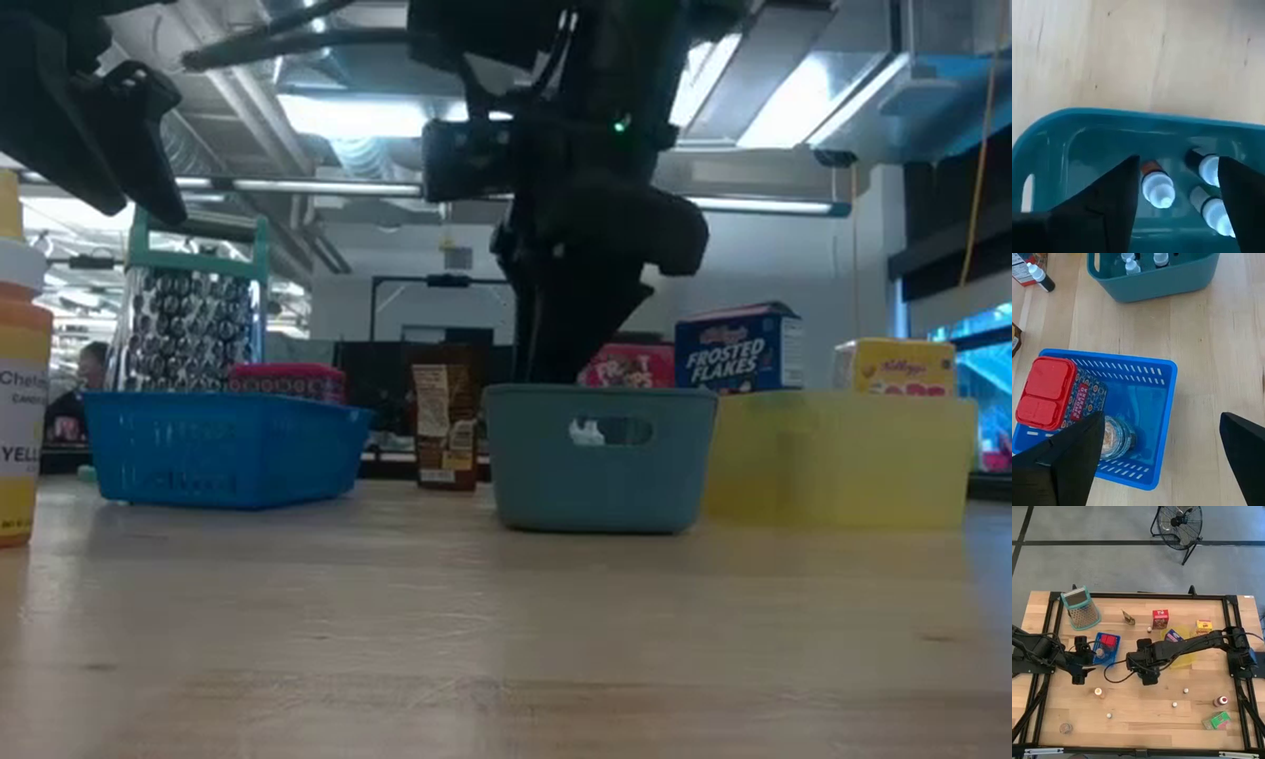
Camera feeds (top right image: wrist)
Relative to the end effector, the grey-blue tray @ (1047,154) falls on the left.
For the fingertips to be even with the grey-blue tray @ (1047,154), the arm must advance 2.2 centimeters.
